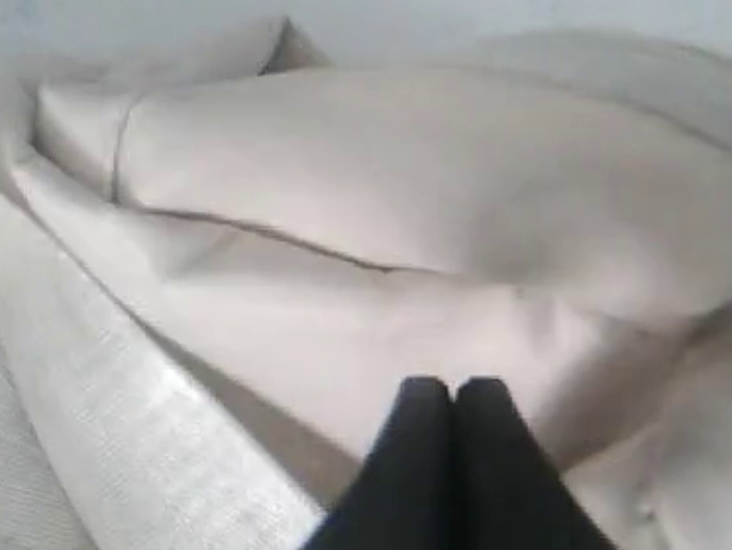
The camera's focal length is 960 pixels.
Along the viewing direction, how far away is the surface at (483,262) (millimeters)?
152 mm.

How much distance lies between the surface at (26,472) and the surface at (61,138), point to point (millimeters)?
61 mm.

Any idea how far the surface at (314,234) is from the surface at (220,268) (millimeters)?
16 mm.

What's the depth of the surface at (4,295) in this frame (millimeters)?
177 mm.

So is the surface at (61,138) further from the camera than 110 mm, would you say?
Yes.

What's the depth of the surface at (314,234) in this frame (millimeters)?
158 mm.

